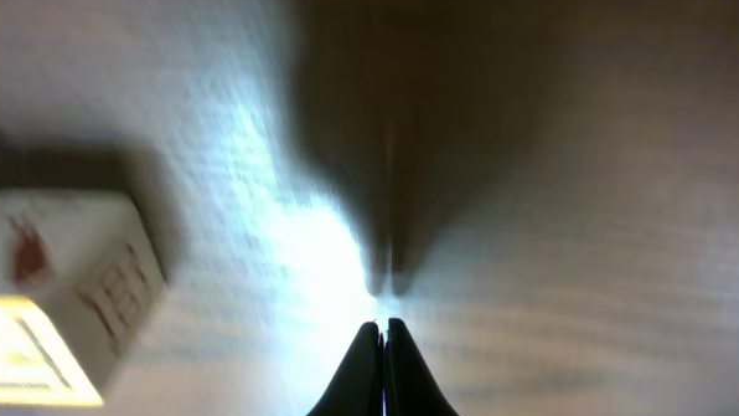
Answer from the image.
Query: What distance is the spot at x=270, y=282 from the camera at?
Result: About 0.101 m.
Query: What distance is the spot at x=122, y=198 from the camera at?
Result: About 0.087 m.
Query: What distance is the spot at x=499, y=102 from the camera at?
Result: About 0.073 m.
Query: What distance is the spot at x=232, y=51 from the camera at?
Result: About 0.069 m.
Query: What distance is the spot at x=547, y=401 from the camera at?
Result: About 0.127 m.
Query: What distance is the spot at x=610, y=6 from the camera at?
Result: About 0.064 m.
